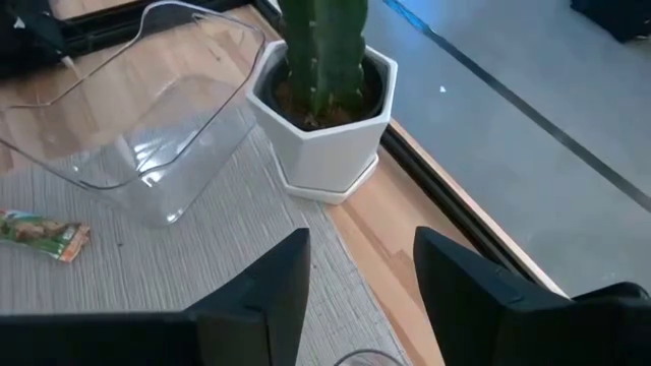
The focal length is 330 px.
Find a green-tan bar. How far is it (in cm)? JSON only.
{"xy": [45, 233], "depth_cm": 34.5}
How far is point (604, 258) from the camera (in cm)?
123.9
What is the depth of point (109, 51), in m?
0.522
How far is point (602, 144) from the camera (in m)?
1.548
